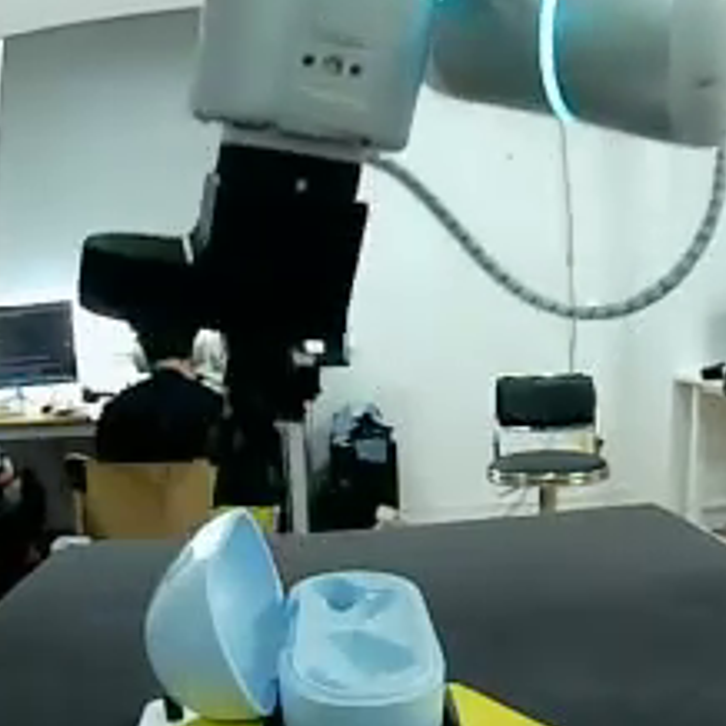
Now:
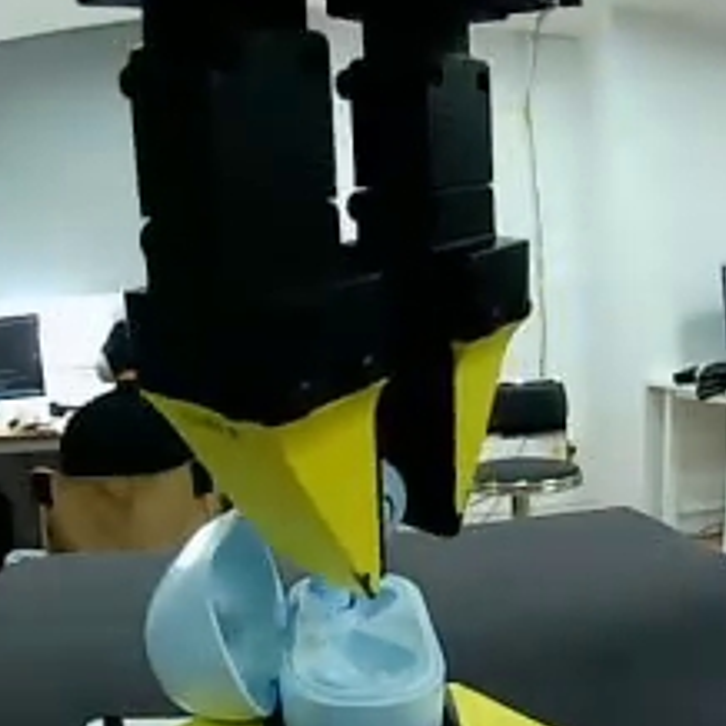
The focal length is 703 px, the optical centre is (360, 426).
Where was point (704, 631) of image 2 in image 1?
[719, 627]
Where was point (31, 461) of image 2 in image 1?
[65, 446]
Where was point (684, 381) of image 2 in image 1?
[711, 377]
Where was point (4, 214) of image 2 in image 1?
[37, 200]
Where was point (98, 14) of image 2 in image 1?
[132, 10]
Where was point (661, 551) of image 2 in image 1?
[679, 549]
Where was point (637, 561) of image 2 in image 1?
[654, 559]
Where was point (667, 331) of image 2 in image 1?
[696, 326]
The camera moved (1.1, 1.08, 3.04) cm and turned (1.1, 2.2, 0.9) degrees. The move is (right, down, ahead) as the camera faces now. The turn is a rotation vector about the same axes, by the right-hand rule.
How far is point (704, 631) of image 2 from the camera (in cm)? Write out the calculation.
Match in image 1: (719, 627)
Lens distortion: too large to triangulate
Estimated depth ≈ 41.5 cm
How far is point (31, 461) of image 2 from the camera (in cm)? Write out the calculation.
Match in image 1: (65, 446)
Lens distortion: too large to triangulate
Estimated depth ≈ 226.9 cm
